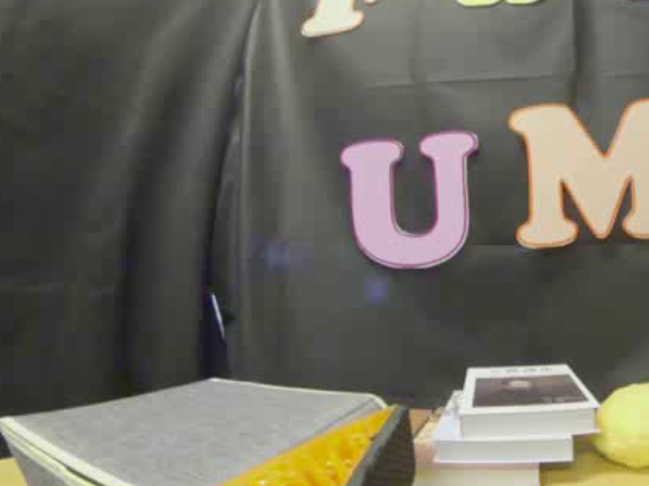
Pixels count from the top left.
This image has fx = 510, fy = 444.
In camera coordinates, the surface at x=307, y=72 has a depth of one hundred twenty-five centimetres.
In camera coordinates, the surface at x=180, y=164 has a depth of one hundred twenty-five centimetres.
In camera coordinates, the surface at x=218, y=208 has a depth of one hundred thirty-one centimetres.
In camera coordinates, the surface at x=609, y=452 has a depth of forty-eight centimetres.
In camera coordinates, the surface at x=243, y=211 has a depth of one hundred twenty-five centimetres.
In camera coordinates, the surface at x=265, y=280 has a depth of one hundred twenty-three centimetres.
